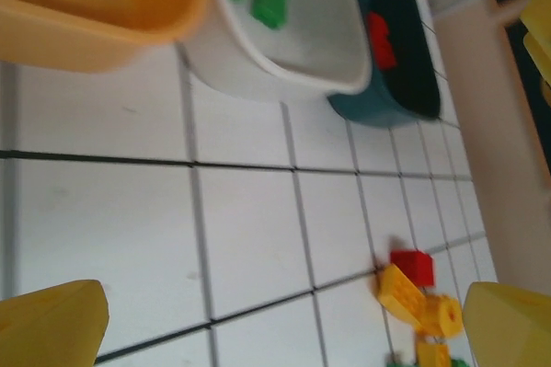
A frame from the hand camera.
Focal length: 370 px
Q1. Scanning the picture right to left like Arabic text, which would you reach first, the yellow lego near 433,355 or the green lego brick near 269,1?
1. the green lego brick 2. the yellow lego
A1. 2

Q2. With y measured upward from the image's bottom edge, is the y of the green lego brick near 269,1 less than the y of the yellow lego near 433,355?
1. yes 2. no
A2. 2

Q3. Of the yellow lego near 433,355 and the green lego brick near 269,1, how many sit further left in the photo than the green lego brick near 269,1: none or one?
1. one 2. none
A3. 2

